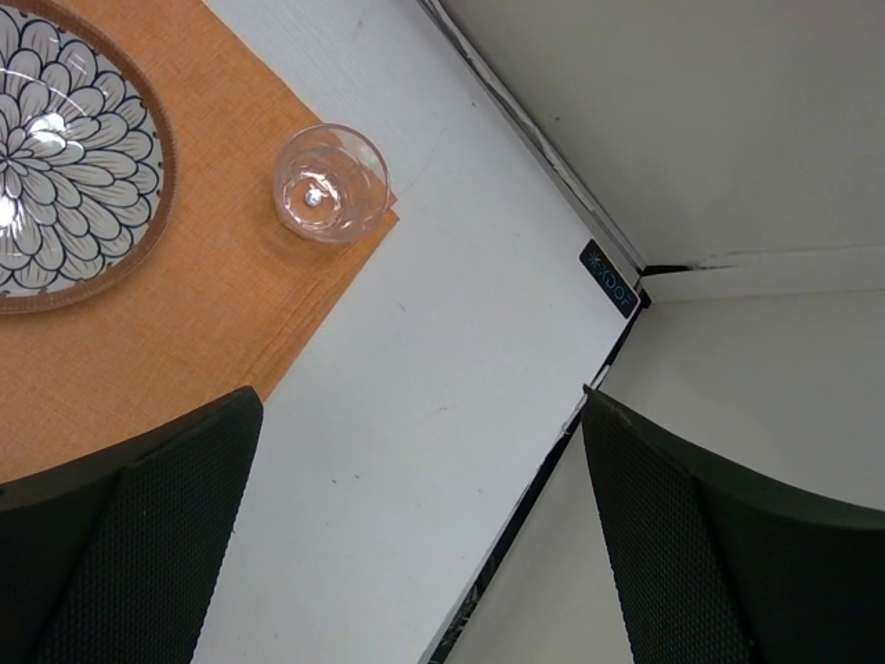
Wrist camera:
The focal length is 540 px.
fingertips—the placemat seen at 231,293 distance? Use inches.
13.2 in.
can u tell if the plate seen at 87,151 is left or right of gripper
Left.
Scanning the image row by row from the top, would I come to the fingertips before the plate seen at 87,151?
Nope.
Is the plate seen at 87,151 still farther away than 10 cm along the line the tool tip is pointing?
Yep.
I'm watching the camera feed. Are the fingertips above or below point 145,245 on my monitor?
Below.
